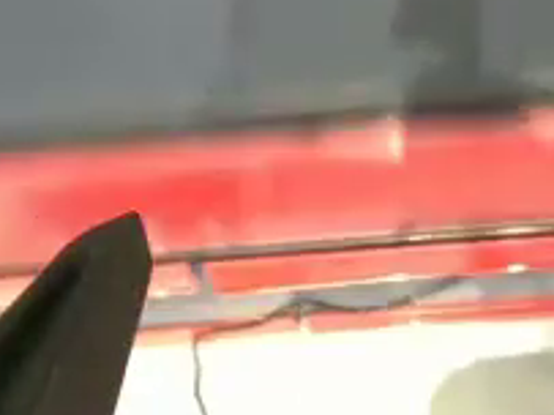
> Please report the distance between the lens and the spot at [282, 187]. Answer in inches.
~10.2 in.
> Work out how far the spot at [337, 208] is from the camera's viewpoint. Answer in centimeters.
~26.6 cm.
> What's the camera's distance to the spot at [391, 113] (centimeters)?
~23.8 cm.
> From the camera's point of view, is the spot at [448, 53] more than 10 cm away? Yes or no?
Yes.
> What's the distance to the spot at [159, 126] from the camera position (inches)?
~9.8 in.
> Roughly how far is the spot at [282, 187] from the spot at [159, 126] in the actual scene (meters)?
~0.037 m.
